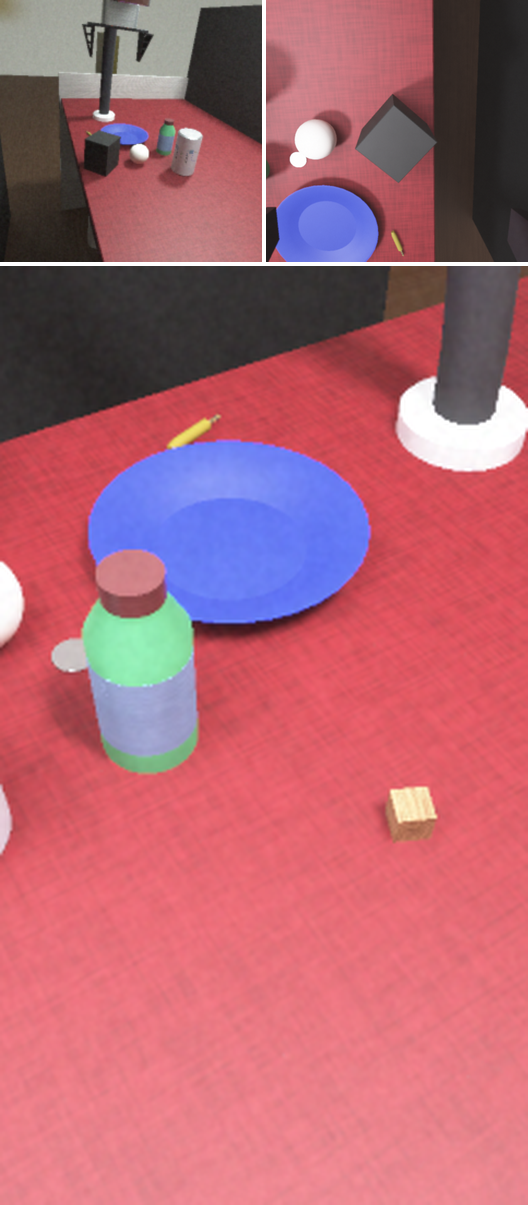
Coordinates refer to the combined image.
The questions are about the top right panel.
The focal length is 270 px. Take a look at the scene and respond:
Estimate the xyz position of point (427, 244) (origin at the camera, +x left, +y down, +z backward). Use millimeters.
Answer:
(-53, 197, -477)

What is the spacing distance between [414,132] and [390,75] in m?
0.113

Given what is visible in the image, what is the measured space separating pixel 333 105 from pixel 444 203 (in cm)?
100.9

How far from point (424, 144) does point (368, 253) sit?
238 millimetres

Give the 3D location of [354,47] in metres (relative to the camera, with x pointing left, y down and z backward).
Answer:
(0.060, -0.117, -0.385)

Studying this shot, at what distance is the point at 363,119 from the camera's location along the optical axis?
1.357 ft

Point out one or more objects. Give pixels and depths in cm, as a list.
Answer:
- plate (325, 226): 45.7 cm
- coin (297, 159): 42.5 cm
- box (395, 139): 32.7 cm
- plug (397, 242): 46.4 cm
- ball (315, 139): 36.3 cm

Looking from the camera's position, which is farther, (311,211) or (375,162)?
(311,211)

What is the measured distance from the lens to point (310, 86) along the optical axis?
39.8 centimetres

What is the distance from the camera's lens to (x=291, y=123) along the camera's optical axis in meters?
0.412

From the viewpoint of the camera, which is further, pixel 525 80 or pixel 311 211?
pixel 525 80

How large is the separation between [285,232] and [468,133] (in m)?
0.909

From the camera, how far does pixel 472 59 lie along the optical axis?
3.650 feet

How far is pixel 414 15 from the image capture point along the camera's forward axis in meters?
0.376

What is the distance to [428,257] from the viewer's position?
485 millimetres

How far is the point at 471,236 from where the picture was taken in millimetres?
1341

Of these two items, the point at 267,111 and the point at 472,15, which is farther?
the point at 472,15

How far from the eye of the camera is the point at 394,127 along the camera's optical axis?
1.060 ft
